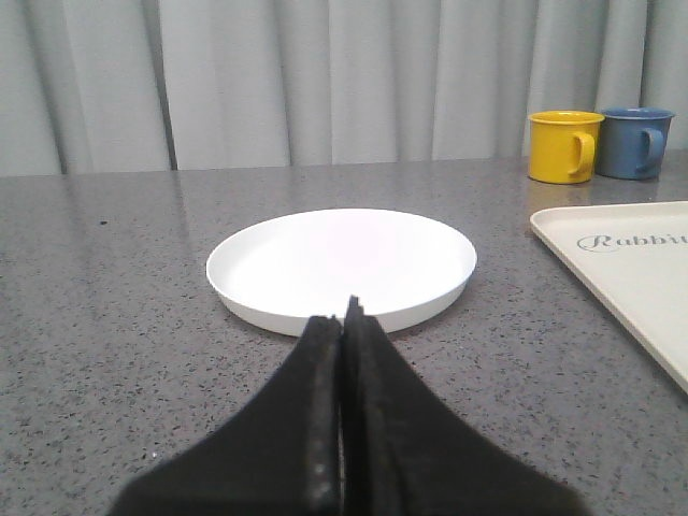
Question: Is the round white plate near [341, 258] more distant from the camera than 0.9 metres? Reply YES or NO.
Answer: NO

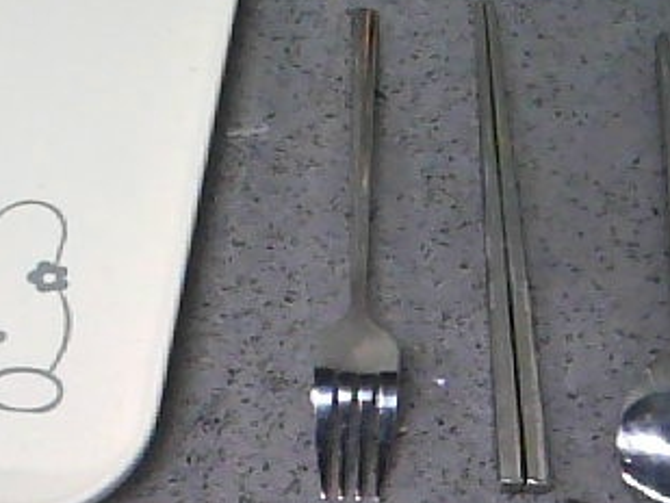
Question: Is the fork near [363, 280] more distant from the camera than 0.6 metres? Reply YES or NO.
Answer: NO

